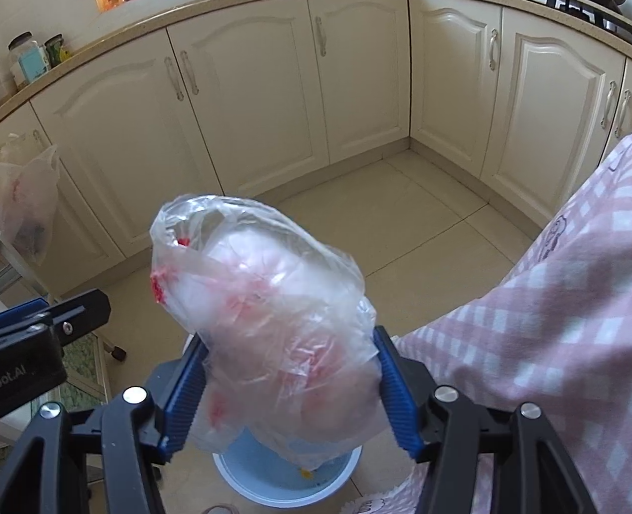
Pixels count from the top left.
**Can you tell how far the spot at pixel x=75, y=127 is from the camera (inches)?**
Roughly 23.3 inches.

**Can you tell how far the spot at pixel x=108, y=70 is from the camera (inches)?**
Roughly 21.7 inches.

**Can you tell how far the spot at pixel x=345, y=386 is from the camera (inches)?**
Roughly 4.1 inches.

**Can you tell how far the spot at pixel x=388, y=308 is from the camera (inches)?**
Roughly 33.0 inches.

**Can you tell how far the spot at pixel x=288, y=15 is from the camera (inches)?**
Roughly 27.4 inches.

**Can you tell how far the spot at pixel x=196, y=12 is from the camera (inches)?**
Roughly 22.4 inches.

